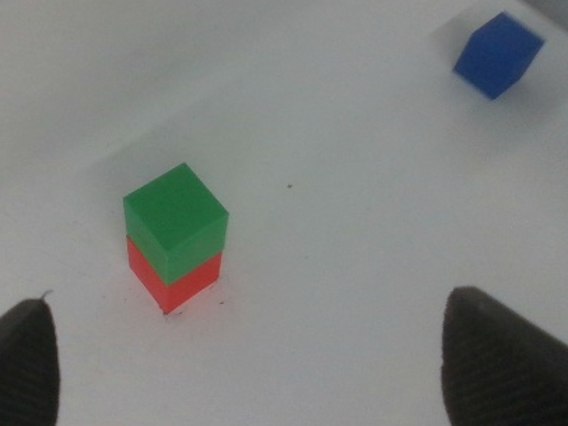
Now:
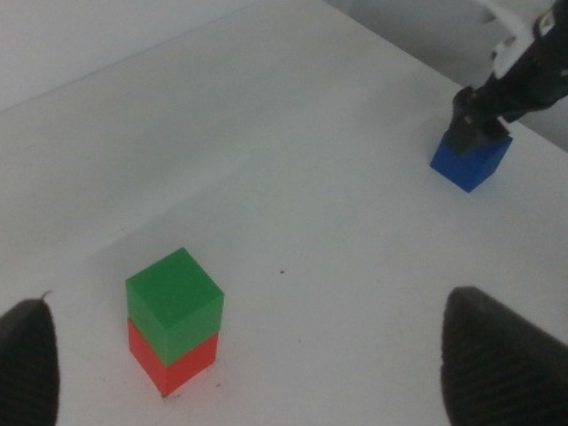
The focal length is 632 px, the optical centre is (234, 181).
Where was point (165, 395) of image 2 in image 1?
[167, 313]
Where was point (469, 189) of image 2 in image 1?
[493, 96]
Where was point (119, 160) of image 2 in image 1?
[116, 63]
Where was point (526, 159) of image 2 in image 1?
[557, 63]
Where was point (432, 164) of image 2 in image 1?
[455, 69]
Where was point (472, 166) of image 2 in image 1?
[498, 69]
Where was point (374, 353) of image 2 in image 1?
[384, 272]
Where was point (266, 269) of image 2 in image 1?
[273, 183]
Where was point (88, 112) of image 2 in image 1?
[82, 9]
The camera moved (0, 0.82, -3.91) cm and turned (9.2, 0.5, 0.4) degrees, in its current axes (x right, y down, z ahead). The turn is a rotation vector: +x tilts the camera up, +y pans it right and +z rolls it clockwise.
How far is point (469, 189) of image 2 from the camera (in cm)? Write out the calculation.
In image 1: (493, 96)
Lens distortion: small
Corrected for the turn = (493, 96) rotated by (-9.2, -0.5, -0.4) degrees = (484, 196)
Parallax in x = 484 − 469 = 15 px
Pixels from centre = 484 − 234 = 250 px
Depth = (focal length × move right − pixels from centre × move ahead) ÷ parallax = (632 × 0 − 250 × (-3.91)) ÷ 15 = (0 − (-977.5)) ÷ 15 = 977.5 ÷ 15 = 65.2 cm
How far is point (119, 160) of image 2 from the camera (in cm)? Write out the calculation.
In image 1: (116, 63)
Lens distortion: small
Corrected for the turn = (116, 63) rotated by (-9.2, -0.5, -0.4) degrees = (112, 167)
Parallax in x = 112 − 119 = -7 px, too small to triangulate
Estimated depth ≈ 66.2 cm
